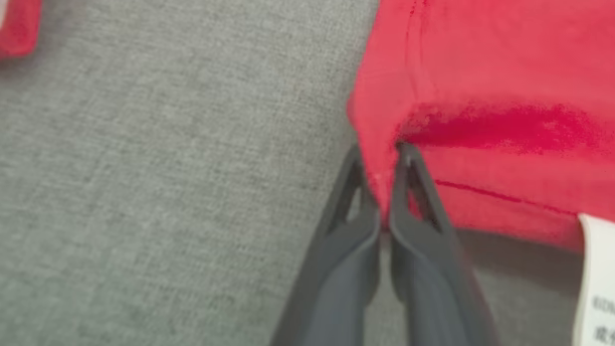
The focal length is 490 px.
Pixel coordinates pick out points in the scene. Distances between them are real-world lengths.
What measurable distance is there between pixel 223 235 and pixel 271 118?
0.038 metres

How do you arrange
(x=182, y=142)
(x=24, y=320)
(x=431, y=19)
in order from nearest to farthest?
(x=24, y=320)
(x=182, y=142)
(x=431, y=19)

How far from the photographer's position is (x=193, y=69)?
0.154m

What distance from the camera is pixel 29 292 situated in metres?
0.118

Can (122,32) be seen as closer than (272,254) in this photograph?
No

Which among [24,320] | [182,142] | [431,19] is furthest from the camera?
[431,19]

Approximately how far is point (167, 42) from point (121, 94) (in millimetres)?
23

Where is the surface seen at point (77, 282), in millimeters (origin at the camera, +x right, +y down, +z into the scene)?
(-50, 24, 120)

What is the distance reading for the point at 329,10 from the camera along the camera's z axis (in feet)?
0.575

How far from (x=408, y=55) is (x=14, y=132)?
0.358 feet

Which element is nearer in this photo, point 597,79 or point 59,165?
point 59,165

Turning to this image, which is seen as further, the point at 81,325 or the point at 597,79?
the point at 597,79

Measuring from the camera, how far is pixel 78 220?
127 mm

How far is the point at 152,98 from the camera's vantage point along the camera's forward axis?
0.147 m

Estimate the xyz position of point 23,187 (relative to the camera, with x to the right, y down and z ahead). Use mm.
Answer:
(-67, 3, 131)

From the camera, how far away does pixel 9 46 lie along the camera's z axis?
0.136 meters

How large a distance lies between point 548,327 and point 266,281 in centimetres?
7.1

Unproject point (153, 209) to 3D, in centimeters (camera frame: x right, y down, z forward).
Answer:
(-3.7, 0.9, 13.0)

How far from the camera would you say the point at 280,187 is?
0.442ft

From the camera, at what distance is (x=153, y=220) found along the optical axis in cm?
12.8

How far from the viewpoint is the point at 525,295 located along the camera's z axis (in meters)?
0.123

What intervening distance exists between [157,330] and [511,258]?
0.286 feet
